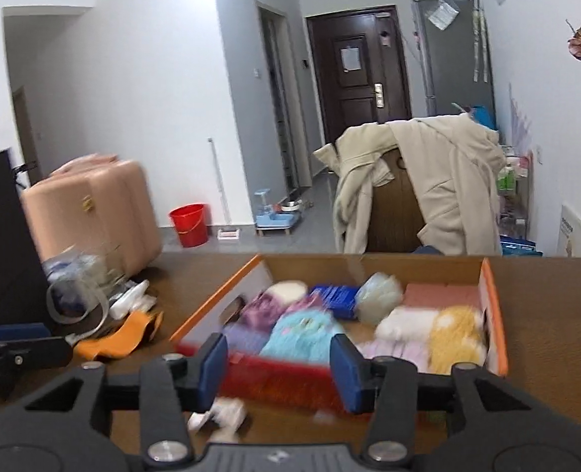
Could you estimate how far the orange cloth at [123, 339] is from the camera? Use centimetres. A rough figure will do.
49 centimetres.
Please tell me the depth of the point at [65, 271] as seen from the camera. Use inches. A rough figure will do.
23 inches.
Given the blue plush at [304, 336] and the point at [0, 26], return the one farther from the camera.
The point at [0, 26].
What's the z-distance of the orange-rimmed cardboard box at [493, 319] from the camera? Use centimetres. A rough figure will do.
32 centimetres.
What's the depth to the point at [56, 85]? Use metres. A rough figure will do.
3.22 metres.
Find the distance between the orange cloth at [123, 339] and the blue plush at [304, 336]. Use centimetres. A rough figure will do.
29 centimetres.
